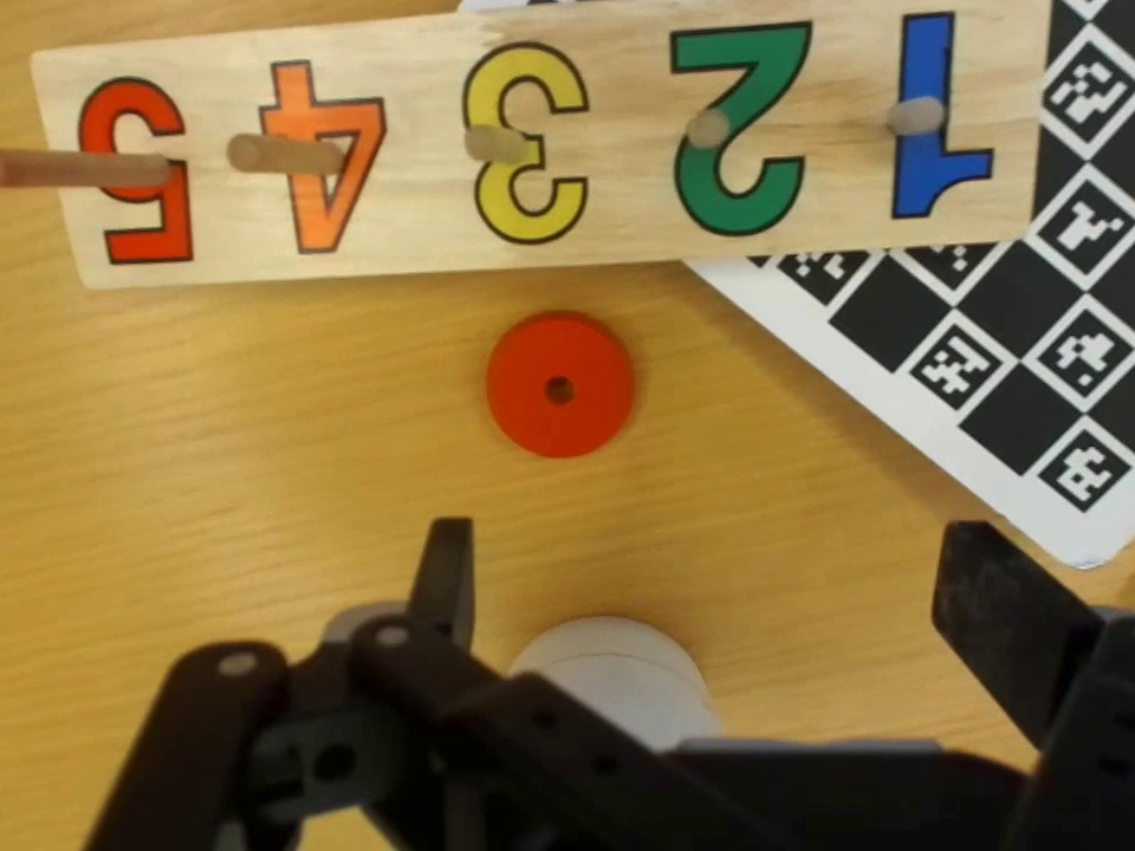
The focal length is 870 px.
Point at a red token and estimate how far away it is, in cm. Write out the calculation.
Location: (558, 361)
Opposite edges: (485, 384), (636, 384)
Size in pixels = 636 - 485 = 151 px
True size ≈ 3.7 cm
Depth = focal length × true size / size in pixels = 870 × 3.7 / 151 = 21.3 cm
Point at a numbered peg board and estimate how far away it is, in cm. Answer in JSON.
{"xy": [614, 143], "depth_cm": 18.4}
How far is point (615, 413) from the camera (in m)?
0.214
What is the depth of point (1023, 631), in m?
0.131
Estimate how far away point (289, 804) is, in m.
0.110
